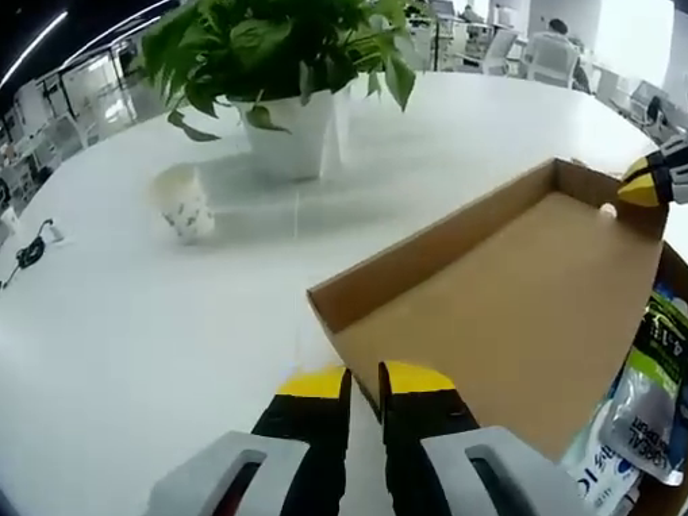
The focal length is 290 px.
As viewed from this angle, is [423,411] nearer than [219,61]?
Yes

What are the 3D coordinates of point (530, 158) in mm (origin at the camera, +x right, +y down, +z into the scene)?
(313, -164, 388)

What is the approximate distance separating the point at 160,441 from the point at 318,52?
392 millimetres

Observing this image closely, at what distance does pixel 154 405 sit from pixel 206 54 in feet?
1.11

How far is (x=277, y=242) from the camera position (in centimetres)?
31.0

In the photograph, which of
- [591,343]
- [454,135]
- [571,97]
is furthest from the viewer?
[571,97]

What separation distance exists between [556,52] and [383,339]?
309.0 cm

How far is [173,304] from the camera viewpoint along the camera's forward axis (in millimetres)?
266

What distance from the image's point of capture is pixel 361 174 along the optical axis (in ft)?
1.24

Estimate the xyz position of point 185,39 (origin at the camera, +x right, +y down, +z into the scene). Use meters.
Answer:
(-0.137, -0.179, 0.161)

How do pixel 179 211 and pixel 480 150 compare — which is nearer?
pixel 179 211

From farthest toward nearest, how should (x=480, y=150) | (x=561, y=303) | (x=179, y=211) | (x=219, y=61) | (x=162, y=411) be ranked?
(x=480, y=150) → (x=179, y=211) → (x=219, y=61) → (x=162, y=411) → (x=561, y=303)

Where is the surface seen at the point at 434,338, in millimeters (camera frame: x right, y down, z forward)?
(54, 49, 164)

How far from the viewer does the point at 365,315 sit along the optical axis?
185mm

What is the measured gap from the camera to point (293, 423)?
0.240 feet

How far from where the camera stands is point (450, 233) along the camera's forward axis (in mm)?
194

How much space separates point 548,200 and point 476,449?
27.1cm

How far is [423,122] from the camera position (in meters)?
0.48

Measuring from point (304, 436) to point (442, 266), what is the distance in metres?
0.16

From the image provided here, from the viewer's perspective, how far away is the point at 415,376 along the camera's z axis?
0.10m

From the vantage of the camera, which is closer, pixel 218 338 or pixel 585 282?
pixel 585 282

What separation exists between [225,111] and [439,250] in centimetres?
69.4

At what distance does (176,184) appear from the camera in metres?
0.27
